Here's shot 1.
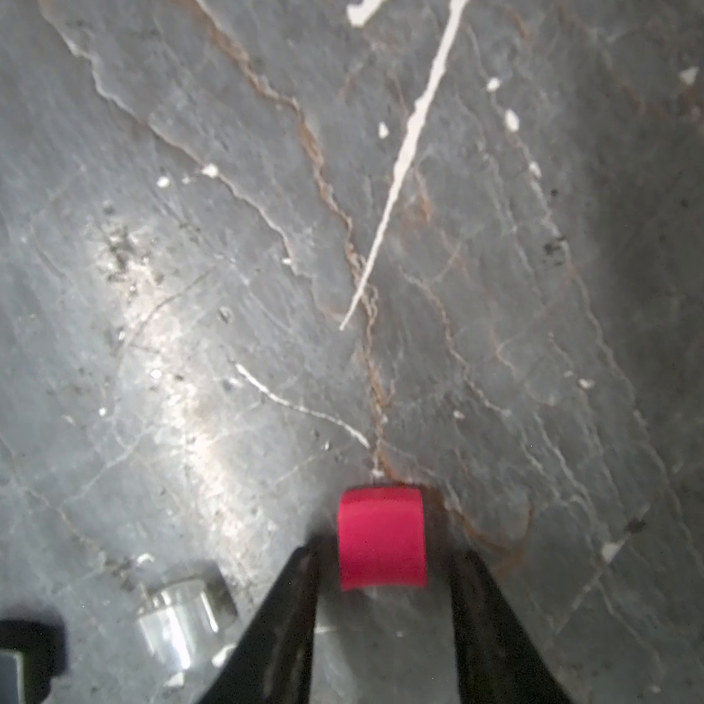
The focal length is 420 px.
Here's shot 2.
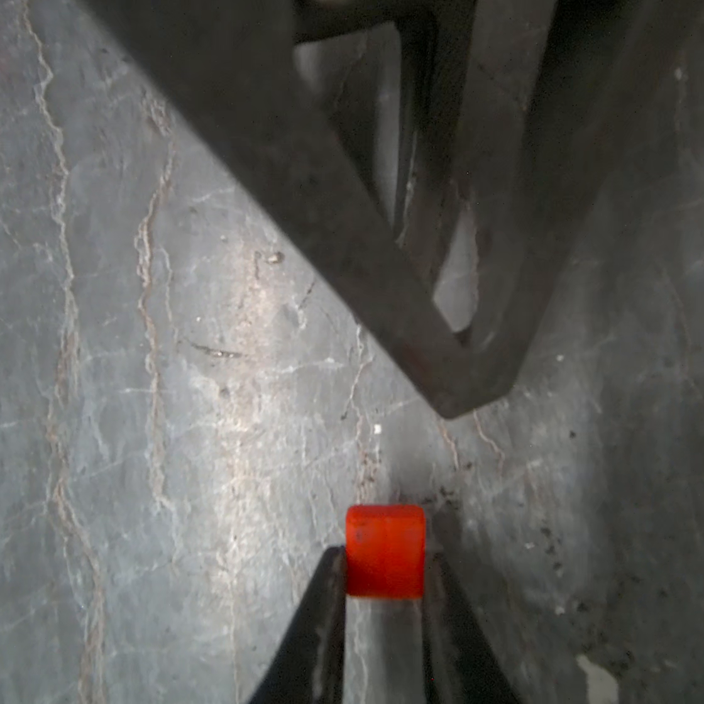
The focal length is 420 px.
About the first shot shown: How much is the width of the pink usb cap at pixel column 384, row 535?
The breadth of the pink usb cap at pixel column 384, row 535 is about 0.7 in.

